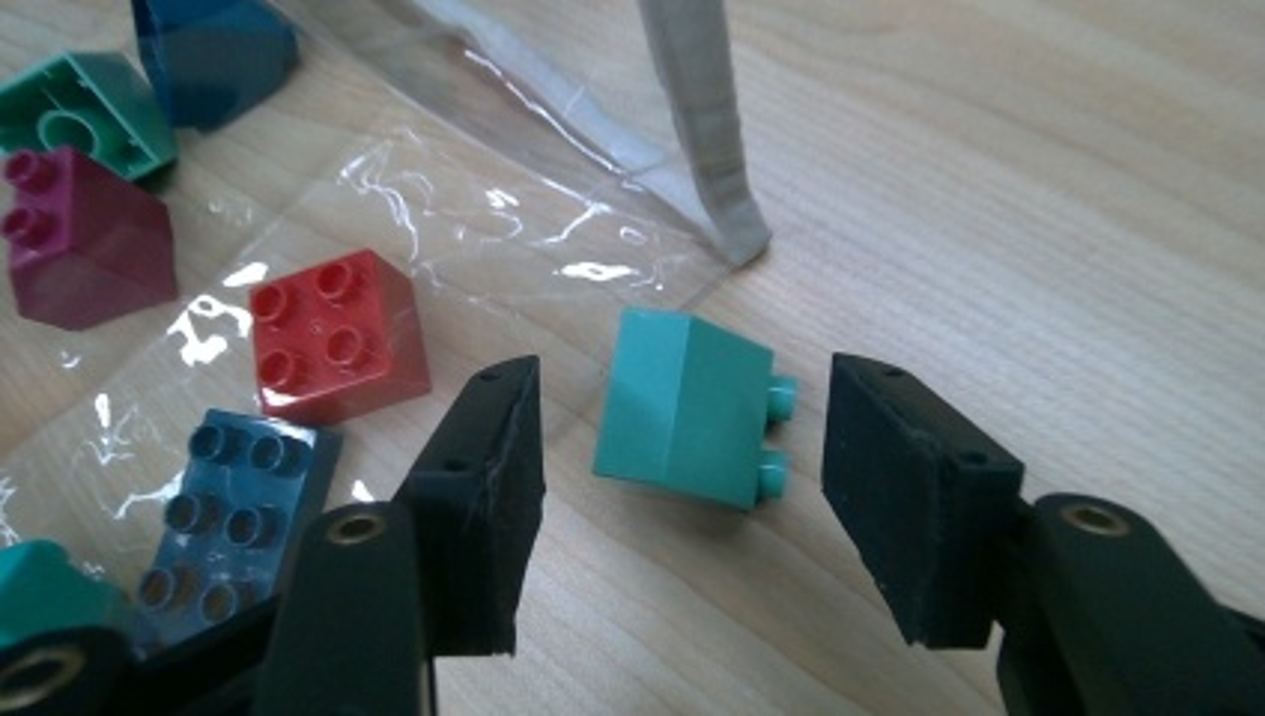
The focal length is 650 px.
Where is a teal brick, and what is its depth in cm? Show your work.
Location: (696, 392)
Opposite edges: (684, 494), (717, 327)
Size in pixels = √((717 - 684)² + (494 - 327)²) = 170 px
Real size ≈ 3.1 cm
Distance from the camera = focal length × real size / size in pixels = 650 × 3.1 / 170 = 11.9 cm
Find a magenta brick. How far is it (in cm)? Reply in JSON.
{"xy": [85, 228], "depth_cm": 15.3}
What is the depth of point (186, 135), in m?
0.188
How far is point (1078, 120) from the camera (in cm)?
14.9
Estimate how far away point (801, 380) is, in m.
0.143
